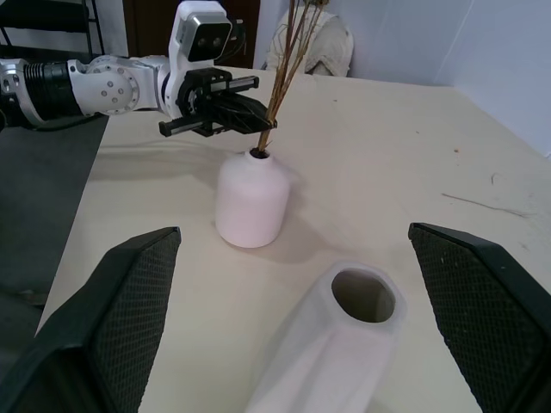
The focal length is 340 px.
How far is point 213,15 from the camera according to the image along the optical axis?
0.30 m

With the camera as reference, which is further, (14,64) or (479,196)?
(479,196)

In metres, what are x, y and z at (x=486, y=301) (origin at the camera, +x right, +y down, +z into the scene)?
(0.045, 0.020, 0.069)

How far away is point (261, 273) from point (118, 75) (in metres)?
0.25

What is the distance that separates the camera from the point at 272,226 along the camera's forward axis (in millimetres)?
347

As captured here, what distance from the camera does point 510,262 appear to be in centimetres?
7.1

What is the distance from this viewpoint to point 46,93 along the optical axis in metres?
0.34

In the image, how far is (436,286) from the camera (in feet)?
0.29

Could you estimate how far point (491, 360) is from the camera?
68mm

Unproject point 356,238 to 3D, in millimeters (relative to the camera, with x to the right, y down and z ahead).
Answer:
(103, 40, 407)

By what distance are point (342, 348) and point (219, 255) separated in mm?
218

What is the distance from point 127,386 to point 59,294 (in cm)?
28.7

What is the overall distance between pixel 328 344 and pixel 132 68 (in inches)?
13.13

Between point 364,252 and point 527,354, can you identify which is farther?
point 364,252

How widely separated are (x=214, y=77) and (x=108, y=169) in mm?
199

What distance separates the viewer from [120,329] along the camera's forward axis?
0.06 m

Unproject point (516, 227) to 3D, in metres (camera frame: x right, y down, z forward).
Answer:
(0.343, 0.031, 0.471)

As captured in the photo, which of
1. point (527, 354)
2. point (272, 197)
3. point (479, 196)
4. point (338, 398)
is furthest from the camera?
point (479, 196)

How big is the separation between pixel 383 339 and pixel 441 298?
85 mm

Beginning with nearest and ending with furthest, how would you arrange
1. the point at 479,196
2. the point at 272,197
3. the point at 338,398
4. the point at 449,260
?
the point at 449,260
the point at 338,398
the point at 272,197
the point at 479,196

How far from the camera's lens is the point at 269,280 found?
1.136 feet

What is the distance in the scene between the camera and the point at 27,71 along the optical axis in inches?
13.05

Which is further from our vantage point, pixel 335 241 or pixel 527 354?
pixel 335 241
